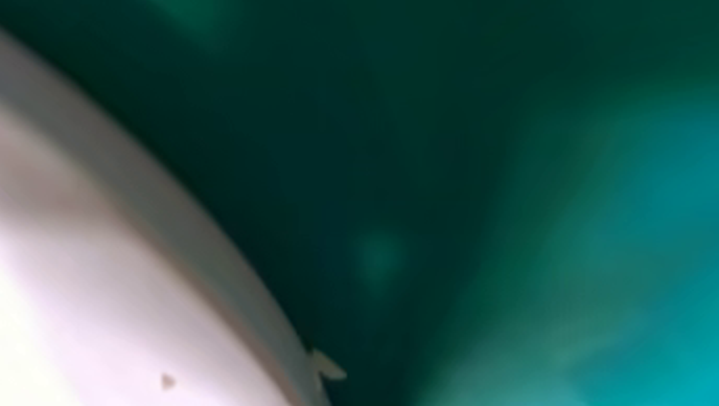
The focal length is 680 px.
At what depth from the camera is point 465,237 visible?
0.244ft

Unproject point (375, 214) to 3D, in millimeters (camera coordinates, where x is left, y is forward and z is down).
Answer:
(-2, 74, 1)

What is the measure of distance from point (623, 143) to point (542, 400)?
39mm

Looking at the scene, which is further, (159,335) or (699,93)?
(159,335)

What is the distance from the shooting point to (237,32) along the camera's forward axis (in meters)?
0.06

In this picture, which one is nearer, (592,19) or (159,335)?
(592,19)

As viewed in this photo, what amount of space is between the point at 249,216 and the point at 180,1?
2.4 cm

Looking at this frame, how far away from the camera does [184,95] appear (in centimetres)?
6.8

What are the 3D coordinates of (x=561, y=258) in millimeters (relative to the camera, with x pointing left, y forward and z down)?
(-22, 75, 6)

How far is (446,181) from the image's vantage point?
0.07 m

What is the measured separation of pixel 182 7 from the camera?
63mm

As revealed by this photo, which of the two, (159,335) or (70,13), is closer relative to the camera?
(70,13)

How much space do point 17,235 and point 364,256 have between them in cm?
3.9

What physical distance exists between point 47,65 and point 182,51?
0.047ft

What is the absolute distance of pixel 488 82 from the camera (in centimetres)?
6.4

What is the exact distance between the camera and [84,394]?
9.2 centimetres

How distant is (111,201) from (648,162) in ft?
0.18

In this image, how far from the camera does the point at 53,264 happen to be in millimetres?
79

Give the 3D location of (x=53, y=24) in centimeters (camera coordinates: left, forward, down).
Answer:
(2.9, 6.5, -1.7)

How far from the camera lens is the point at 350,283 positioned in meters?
0.08
